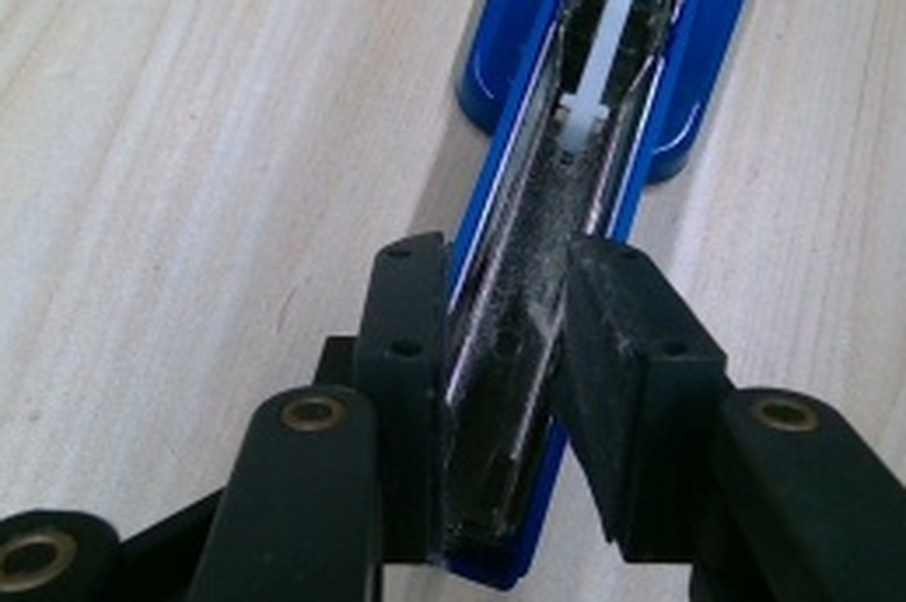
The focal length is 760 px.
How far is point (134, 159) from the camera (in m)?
0.151
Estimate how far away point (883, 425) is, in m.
0.146
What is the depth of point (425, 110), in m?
0.158
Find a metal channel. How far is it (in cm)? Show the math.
Pixel: (592, 89)
Endpoints: (494, 187), (610, 224)
Size in the image = sqrt((610 - 494)**2 + (224 - 187)**2) = 122 px
Actual size ~ 1.7 cm
Depth = focal length * actual size / size in the image = 760 * 1.7 / 122 = 10.6 cm
